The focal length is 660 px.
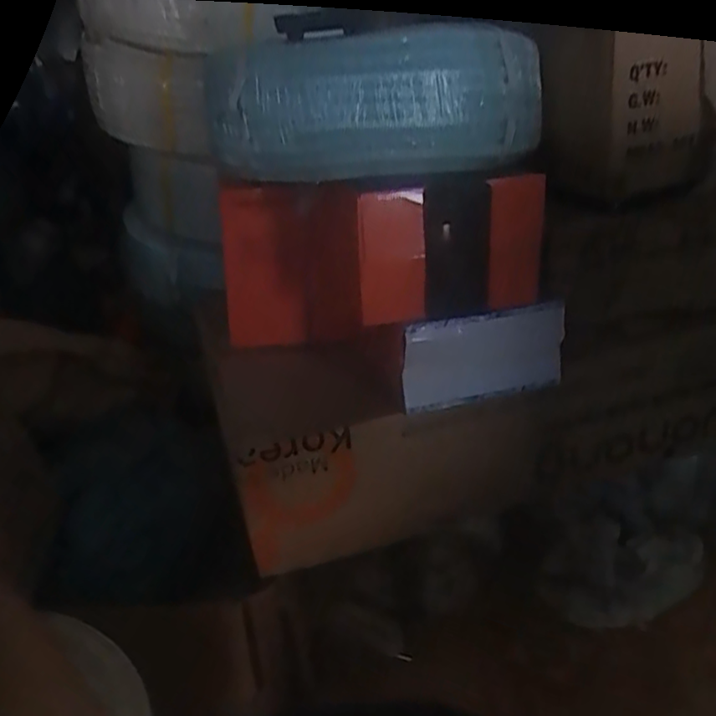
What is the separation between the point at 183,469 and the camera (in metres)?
1.115

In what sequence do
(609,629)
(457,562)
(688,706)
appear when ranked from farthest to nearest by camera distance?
1. (457,562)
2. (609,629)
3. (688,706)

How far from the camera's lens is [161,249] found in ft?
4.549

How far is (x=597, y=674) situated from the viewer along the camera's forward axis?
115.8 cm

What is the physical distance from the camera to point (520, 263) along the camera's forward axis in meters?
0.874

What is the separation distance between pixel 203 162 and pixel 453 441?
2.034ft

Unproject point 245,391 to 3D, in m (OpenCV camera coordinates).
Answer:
(-0.206, 0.060, 1.203)

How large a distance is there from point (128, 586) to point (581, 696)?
30.95 inches

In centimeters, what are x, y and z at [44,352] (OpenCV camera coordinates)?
(-58.3, -1.0, 122.4)

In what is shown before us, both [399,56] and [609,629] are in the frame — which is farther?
[609,629]

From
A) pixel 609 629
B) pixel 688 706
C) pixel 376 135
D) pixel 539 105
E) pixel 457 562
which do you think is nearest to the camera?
pixel 376 135

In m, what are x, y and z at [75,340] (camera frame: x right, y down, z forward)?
(-0.539, -0.033, 1.254)

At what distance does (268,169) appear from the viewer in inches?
34.61

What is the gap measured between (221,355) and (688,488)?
3.139 ft

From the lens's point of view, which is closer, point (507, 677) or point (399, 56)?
point (399, 56)

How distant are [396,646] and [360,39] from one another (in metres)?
0.986

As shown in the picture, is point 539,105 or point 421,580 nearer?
point 539,105

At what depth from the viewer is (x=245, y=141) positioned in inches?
34.96

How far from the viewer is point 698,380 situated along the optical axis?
0.999 m

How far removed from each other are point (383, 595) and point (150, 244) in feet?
2.849

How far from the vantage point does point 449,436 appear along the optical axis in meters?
0.934

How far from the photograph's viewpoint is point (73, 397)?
117.3cm

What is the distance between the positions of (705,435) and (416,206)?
2.042 ft
